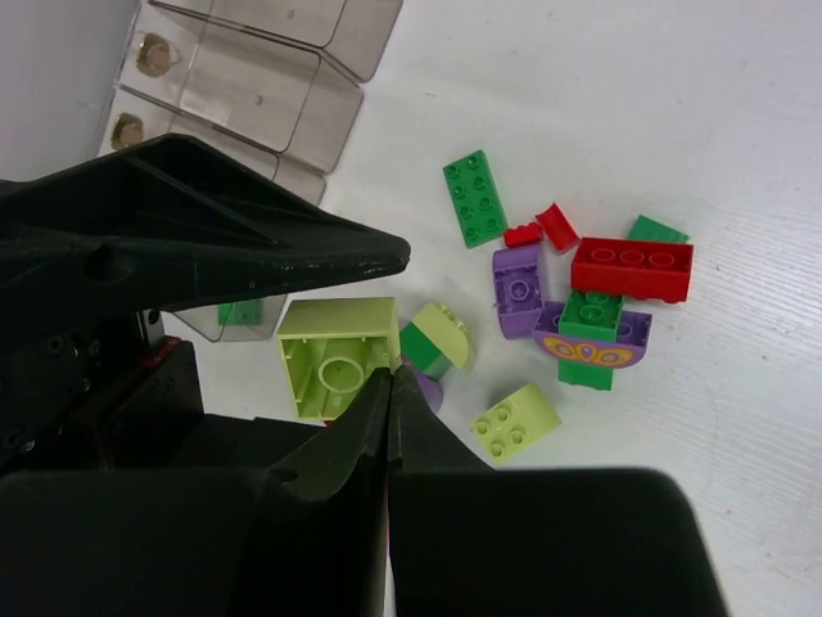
What would you say the width of the green brick at column 478, row 206 is?
Answer: Best guess: 3.2 cm.
Jaw opening for the purple brick at column 518, row 266?
Answer: I'd say 3.1 cm.
So how long's the purple brick at column 518, row 266?
Answer: around 5.8 cm
